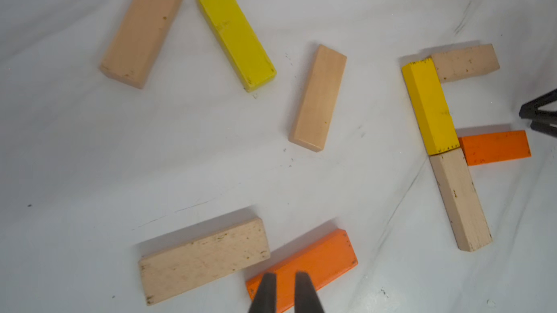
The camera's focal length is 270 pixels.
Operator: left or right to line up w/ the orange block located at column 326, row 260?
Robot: right
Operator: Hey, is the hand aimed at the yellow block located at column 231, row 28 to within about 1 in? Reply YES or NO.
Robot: NO
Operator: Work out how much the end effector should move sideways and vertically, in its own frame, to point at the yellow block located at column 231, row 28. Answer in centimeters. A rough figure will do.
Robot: left by 5 cm; up by 6 cm
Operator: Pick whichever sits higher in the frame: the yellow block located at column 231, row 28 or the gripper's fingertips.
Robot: the yellow block located at column 231, row 28
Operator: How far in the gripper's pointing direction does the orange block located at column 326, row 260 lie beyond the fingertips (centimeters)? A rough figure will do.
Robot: approximately 9 cm
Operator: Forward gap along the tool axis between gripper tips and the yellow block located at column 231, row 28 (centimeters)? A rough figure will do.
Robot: approximately 18 cm
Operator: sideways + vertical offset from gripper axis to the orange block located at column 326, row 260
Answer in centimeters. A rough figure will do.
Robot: right by 3 cm; down by 9 cm
